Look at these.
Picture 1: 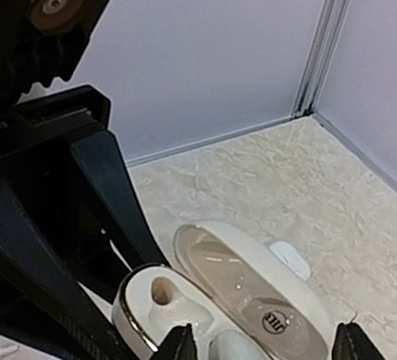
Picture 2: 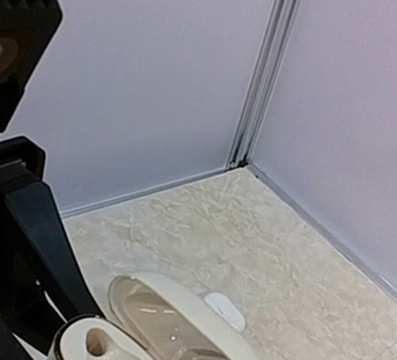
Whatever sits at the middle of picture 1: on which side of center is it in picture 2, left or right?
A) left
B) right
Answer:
A
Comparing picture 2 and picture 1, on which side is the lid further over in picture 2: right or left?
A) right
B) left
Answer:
B
